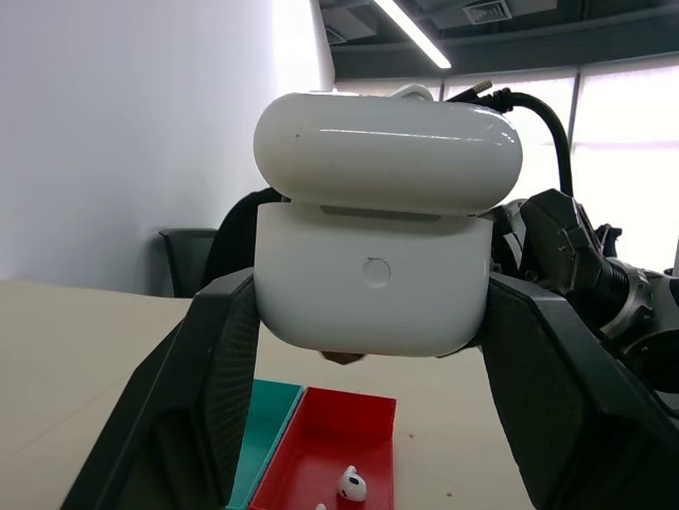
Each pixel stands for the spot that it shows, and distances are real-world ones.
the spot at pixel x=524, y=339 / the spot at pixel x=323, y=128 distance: 5 cm
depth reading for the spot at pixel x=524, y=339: 7 cm
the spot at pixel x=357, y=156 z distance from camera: 7 cm
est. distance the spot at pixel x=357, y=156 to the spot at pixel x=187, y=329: 4 cm
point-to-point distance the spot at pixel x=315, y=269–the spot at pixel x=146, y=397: 4 cm
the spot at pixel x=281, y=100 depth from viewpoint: 8 cm
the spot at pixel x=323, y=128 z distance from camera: 7 cm
